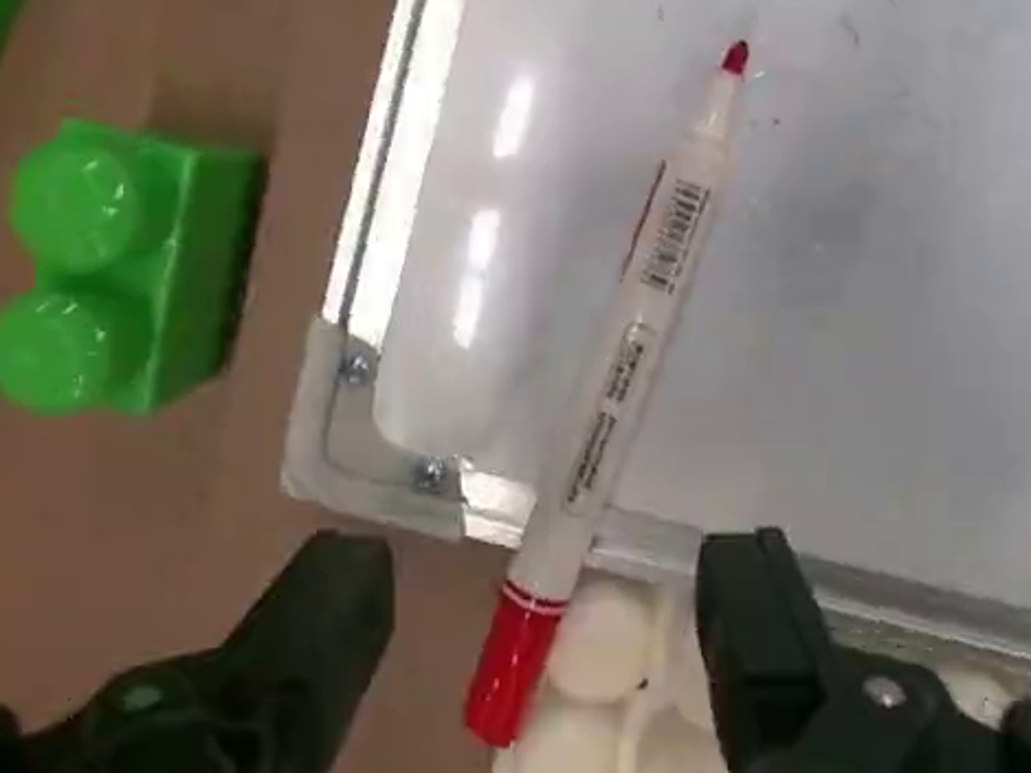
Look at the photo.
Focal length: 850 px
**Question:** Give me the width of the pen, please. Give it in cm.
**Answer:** 1.5 cm

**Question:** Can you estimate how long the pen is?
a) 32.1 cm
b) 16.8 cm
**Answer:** b

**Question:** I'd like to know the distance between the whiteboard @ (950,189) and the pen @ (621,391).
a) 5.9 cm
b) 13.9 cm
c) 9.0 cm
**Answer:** c

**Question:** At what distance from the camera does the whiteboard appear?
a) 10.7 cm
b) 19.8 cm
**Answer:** b

